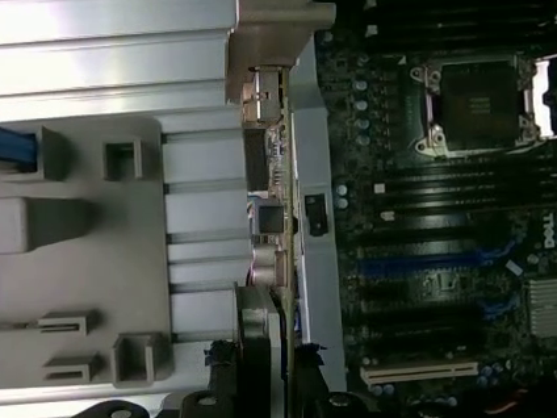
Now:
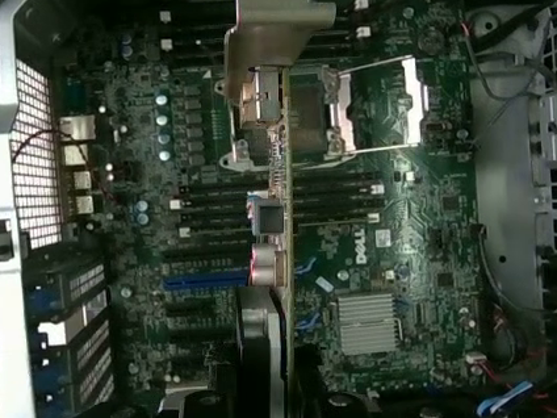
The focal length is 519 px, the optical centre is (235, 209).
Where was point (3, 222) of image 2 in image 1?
[318, 197]
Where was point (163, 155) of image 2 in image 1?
[361, 140]
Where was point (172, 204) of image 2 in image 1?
[376, 188]
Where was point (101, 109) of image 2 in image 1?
hidden
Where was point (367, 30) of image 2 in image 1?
out of view
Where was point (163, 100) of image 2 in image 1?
[363, 85]
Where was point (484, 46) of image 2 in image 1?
out of view
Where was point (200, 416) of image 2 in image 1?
on the gripper
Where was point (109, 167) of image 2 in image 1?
hidden
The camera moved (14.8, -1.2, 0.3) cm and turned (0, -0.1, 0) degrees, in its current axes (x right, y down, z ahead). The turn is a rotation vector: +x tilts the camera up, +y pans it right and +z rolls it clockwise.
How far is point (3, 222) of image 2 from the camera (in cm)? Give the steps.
Same point in image 1: (318, 197)
Lens distortion: small
With the camera's turn undone = (318, 197) rotated by (0, 0.1, 0) degrees = (319, 197)
Parallax in x = 319 - 3 = 316 px
Pixels from centre = 319 - 235 = 84 px
Depth = (focal length * move right - pixels from centre * move ahead) / parallax = (519 * 14.8 - 84 * 0.3) / 316 = (7681.2 - 25.2) / 316 = 7656 / 316 = 24.2 cm
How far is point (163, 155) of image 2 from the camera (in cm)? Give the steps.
Same point in image 1: (361, 140)
Lens distortion: small
With the camera's turn undone = (361, 140) rotated by (0, 0.1, 0) degrees = (362, 140)
Parallax in x = 362 - 163 = 199 px
Pixels from centre = 362 - 235 = 127 px
Depth = (focal length * move right - pixels from centre * move ahead) / parallax = (519 * 14.8 - 127 * 0.3) / 199 = (7681.2 - 38.1) / 199 = 7643.1 / 199 = 38.4 cm
